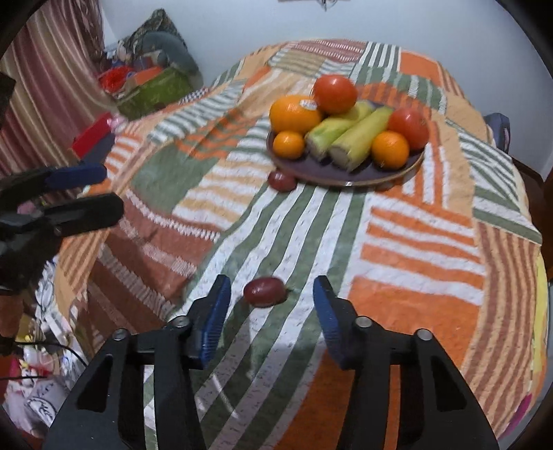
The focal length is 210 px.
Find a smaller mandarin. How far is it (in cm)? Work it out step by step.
Pixel: (289, 144)
Edge pixels: (272, 144), (304, 146)
Apparent size = √((304 − 272)² + (146 − 144)²) = 32 px
Real size ≈ 3.5 cm
Distance from the camera = focal length × real size ÷ apparent size = 210 × 3.5 ÷ 32 = 23.0 cm
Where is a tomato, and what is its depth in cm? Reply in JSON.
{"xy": [335, 94], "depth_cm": 18.4}
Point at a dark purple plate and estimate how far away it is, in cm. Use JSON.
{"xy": [308, 169], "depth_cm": 21.4}
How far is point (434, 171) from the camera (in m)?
0.170
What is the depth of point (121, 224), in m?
0.198
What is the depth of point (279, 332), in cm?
12.2
